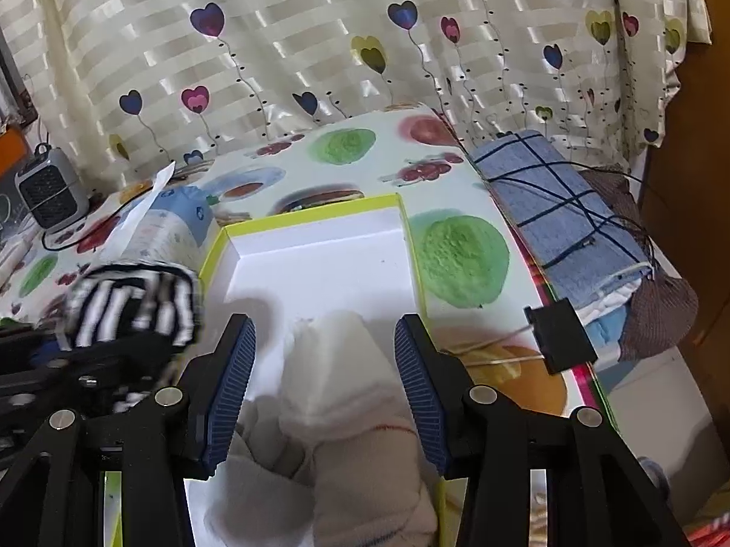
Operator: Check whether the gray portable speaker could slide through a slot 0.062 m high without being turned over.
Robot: No
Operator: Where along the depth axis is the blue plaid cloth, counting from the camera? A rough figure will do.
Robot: About 0.43 m
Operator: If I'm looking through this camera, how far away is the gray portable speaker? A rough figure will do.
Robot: About 0.50 m
